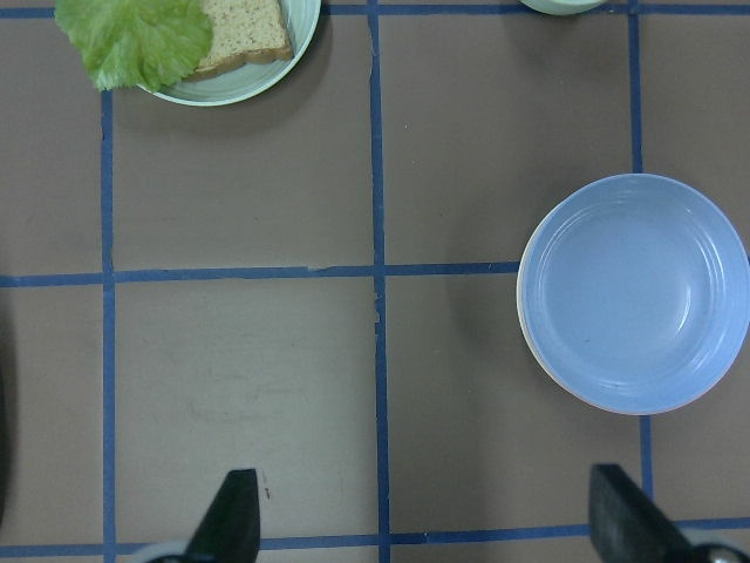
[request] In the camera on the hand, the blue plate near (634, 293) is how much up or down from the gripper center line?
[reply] Up 0.4 inches
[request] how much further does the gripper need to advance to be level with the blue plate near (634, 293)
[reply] 13.4 inches
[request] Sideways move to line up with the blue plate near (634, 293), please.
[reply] Right 8.6 inches
